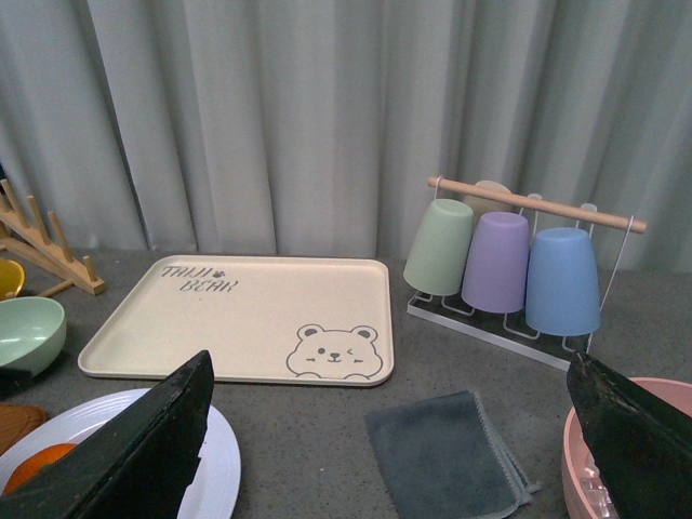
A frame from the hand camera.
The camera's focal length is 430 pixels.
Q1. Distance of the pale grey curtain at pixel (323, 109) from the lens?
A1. Estimated at 24 inches.

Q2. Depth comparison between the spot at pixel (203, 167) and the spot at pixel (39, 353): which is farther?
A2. The spot at pixel (203, 167), by depth.

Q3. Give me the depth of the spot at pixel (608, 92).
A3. Around 24 inches.

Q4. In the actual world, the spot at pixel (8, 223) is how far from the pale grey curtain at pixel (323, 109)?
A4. Just about 22 inches.

